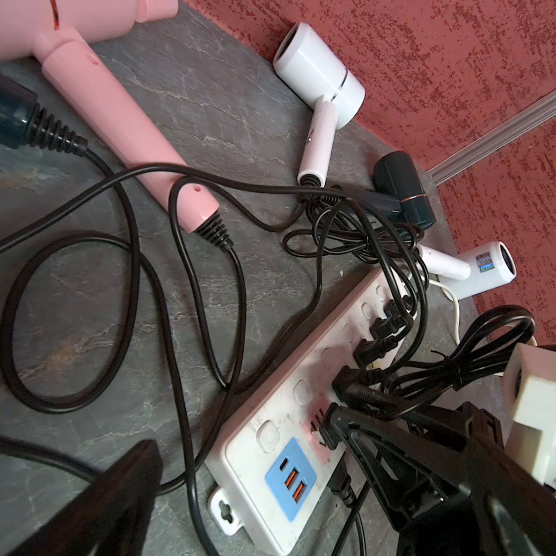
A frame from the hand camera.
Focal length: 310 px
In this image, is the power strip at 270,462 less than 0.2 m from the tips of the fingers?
Yes.
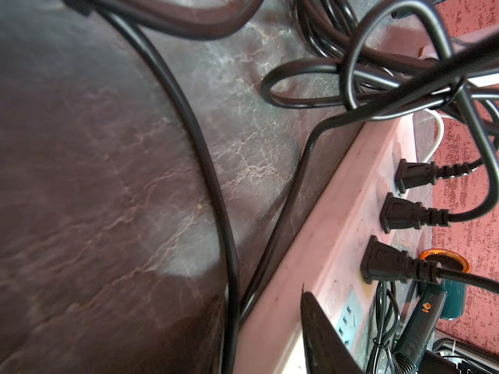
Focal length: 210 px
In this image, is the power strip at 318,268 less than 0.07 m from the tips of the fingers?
Yes.
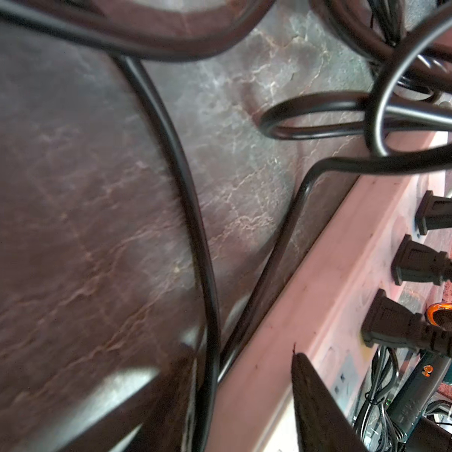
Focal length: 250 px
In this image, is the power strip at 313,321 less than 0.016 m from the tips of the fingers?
No.
